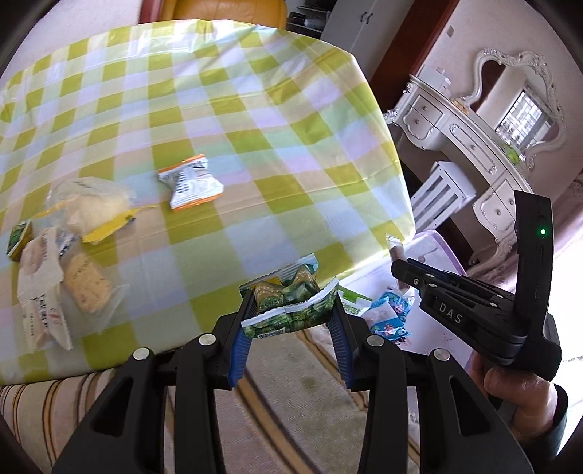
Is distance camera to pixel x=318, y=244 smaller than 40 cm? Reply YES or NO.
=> YES
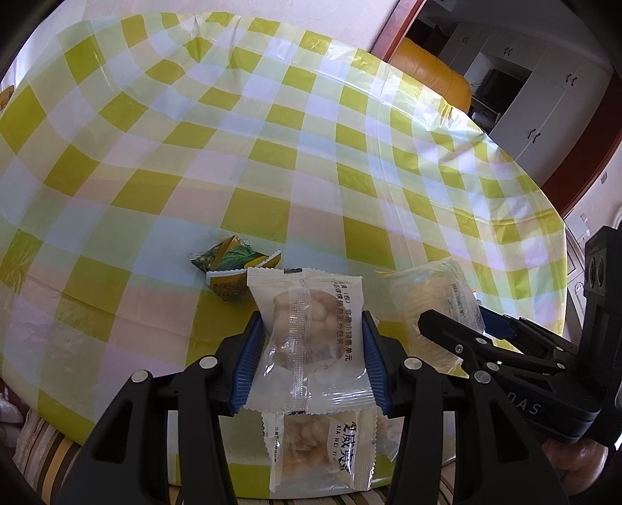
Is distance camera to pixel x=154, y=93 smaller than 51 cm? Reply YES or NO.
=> YES
